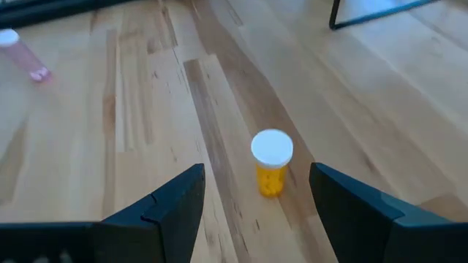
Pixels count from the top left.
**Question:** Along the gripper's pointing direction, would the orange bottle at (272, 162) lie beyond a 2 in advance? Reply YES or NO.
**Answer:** NO

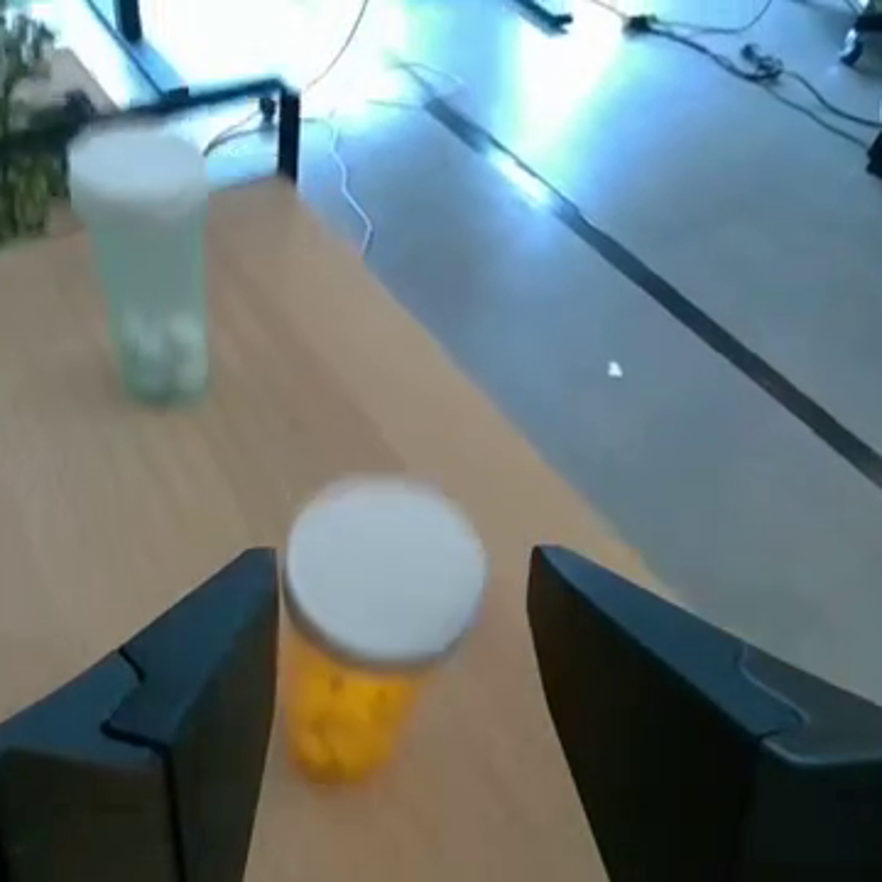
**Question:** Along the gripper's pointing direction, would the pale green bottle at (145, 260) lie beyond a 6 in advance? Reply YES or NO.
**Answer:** NO

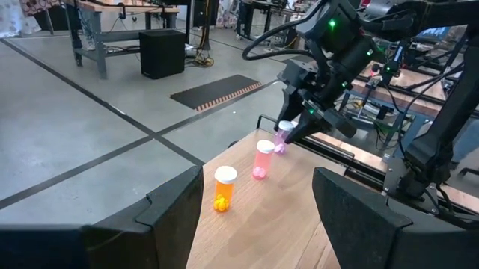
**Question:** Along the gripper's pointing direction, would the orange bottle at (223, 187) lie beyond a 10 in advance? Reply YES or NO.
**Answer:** NO

